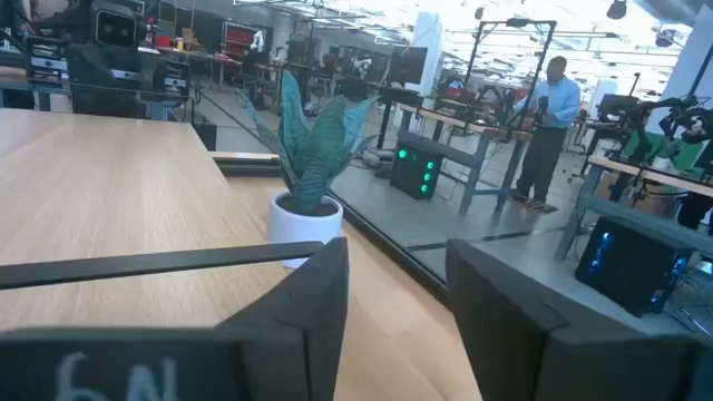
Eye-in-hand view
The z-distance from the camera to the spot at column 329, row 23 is 4.1 m.
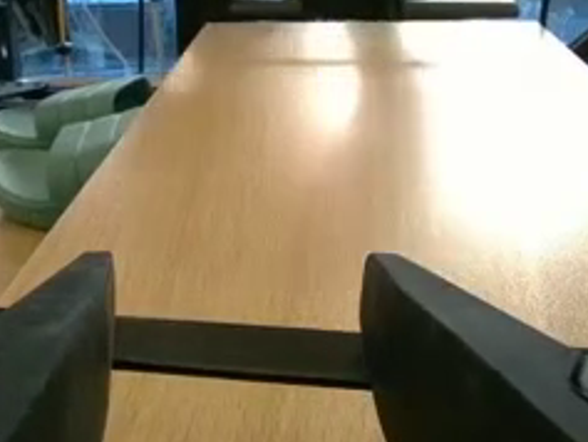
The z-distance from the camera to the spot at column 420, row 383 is 0.1 m.
